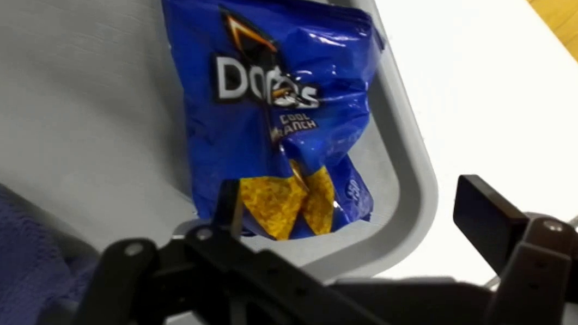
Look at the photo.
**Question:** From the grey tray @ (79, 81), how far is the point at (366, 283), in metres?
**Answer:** approx. 0.202 m

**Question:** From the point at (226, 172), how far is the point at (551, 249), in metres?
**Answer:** approx. 0.140 m

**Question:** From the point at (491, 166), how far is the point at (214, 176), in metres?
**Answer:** approx. 0.186 m

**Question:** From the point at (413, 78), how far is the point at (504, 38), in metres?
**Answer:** approx. 0.056 m

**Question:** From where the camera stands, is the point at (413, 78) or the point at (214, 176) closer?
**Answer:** the point at (214, 176)

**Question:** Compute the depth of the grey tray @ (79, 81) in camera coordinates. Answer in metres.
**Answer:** approx. 0.222 m

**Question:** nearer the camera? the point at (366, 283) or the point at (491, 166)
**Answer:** the point at (366, 283)

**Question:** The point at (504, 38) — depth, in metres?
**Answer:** approx. 0.237 m

